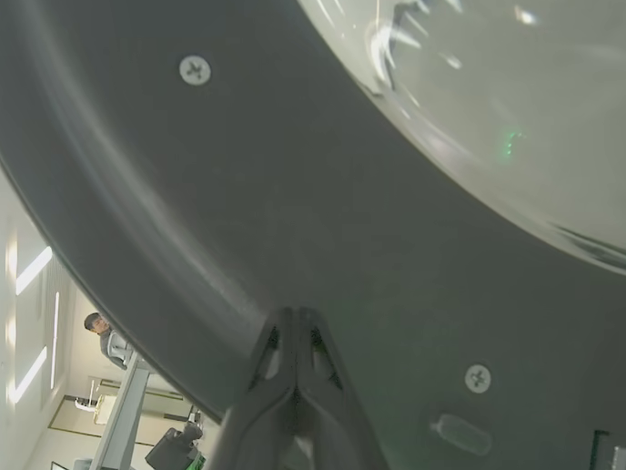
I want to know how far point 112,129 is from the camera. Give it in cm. 10.1
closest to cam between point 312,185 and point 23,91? point 23,91
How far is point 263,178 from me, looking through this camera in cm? 11.6
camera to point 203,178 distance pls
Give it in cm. 11.0
